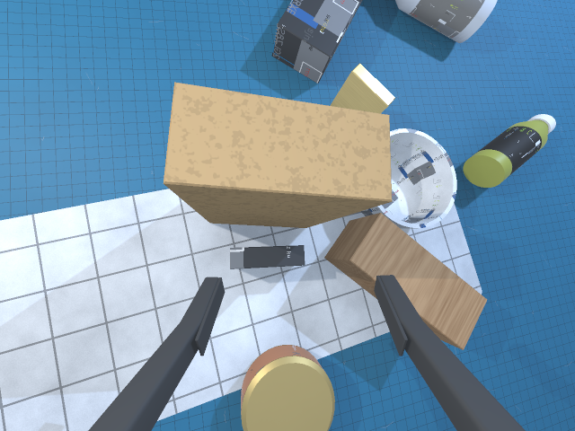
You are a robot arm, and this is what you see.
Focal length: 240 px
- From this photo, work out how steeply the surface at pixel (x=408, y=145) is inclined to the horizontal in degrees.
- about 83 deg
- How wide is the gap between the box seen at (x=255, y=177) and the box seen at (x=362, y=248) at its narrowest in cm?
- about 4 centimetres
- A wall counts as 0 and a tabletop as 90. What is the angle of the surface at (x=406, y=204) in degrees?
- about 90 deg
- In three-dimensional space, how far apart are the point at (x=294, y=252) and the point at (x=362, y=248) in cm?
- about 6 centimetres
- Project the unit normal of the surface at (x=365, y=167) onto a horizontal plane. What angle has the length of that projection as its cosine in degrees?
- about 90 deg
